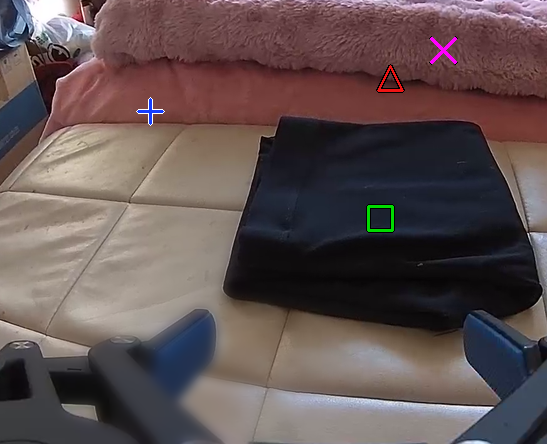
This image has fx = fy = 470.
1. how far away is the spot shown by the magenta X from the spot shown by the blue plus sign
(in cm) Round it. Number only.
39
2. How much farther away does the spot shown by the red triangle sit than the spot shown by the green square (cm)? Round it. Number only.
19
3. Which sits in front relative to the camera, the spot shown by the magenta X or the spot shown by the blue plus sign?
spot shown by the magenta X
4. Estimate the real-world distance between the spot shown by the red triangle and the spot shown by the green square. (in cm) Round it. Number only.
27
